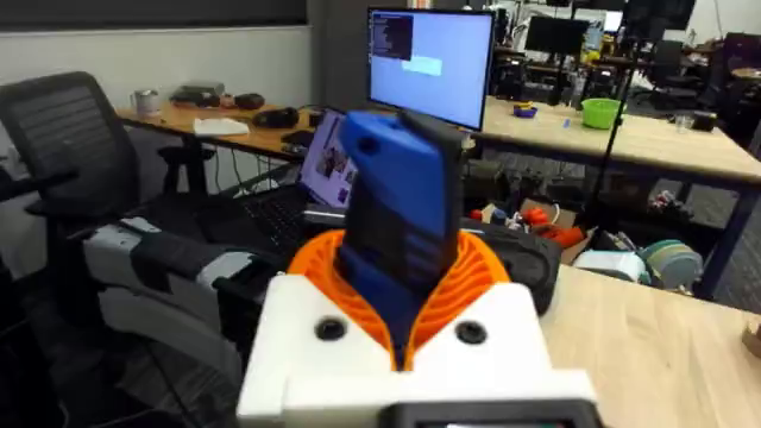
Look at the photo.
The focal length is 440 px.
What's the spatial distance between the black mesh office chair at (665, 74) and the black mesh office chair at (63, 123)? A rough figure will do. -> 597 centimetres
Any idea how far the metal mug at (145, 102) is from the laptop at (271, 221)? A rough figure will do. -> 125 centimetres
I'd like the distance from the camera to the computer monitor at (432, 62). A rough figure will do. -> 148 centimetres
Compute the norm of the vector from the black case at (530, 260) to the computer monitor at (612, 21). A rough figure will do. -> 551 centimetres
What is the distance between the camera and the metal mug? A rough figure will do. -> 178 centimetres
